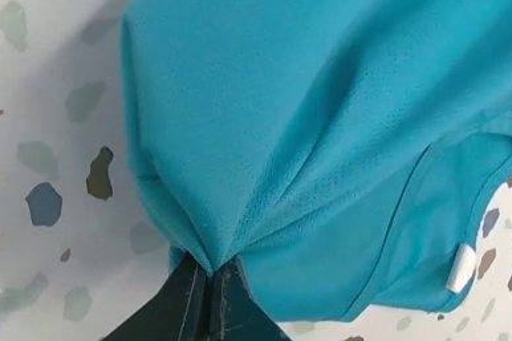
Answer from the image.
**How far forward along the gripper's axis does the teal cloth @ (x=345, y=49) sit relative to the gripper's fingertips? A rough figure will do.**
6 cm

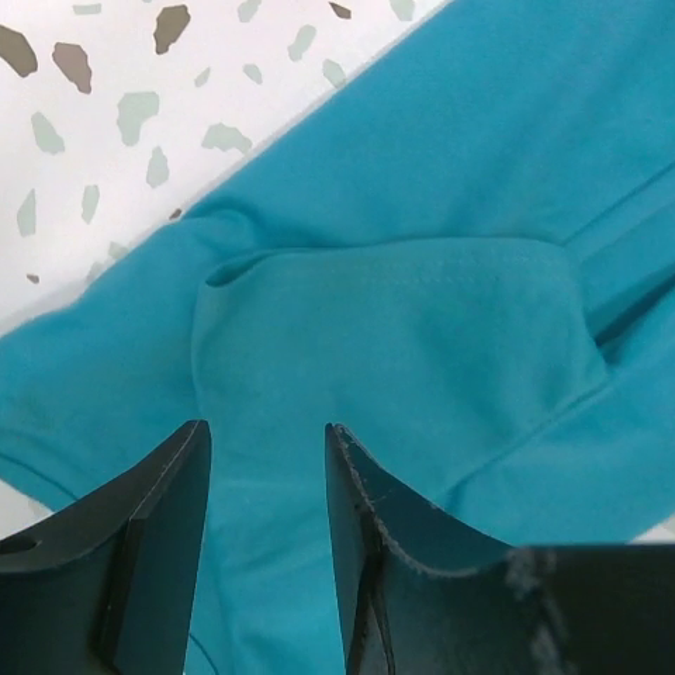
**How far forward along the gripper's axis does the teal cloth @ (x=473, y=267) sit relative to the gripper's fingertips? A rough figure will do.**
8 cm

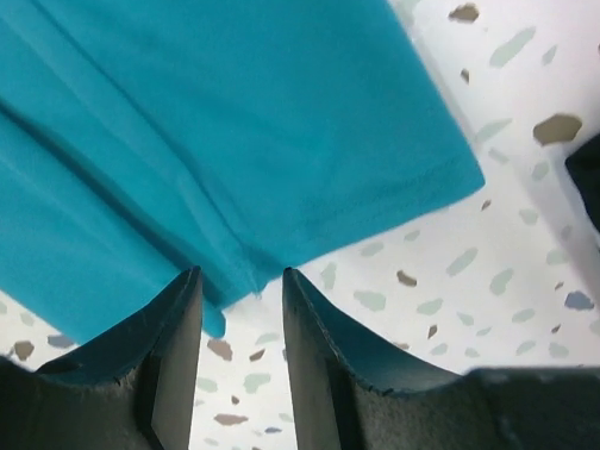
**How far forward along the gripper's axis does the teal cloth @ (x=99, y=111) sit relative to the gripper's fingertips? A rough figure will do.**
8 cm

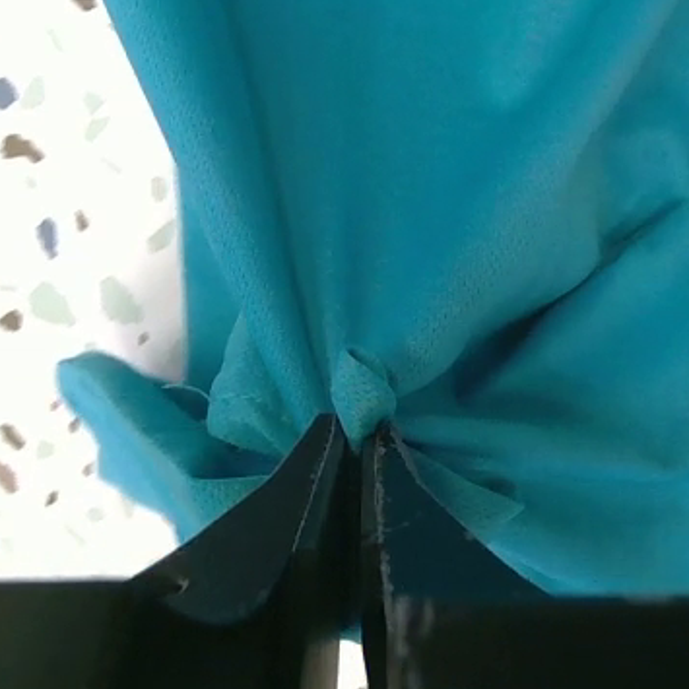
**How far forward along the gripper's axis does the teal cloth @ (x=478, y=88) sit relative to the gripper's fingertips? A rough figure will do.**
10 cm

